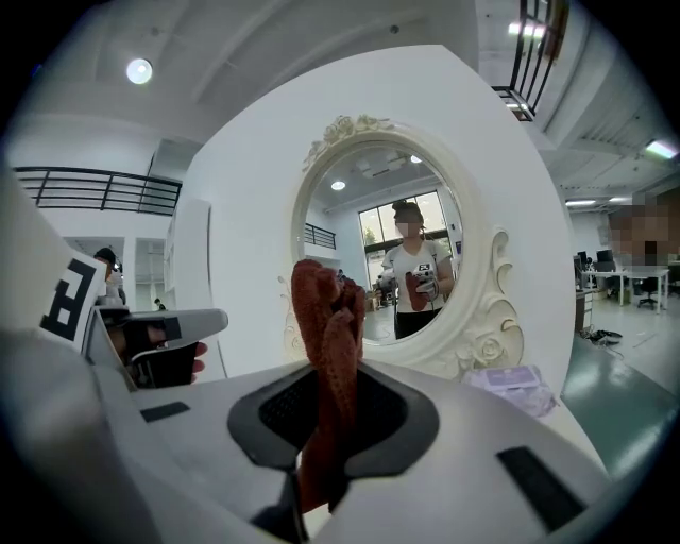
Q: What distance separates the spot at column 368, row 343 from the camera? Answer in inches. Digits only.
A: 15.5
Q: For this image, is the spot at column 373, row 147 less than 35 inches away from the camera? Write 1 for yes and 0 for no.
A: 1
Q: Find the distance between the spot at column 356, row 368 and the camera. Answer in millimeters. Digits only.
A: 87
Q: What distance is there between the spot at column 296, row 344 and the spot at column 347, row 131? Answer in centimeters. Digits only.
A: 66.0
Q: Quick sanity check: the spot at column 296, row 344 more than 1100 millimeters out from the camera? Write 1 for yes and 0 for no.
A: 0
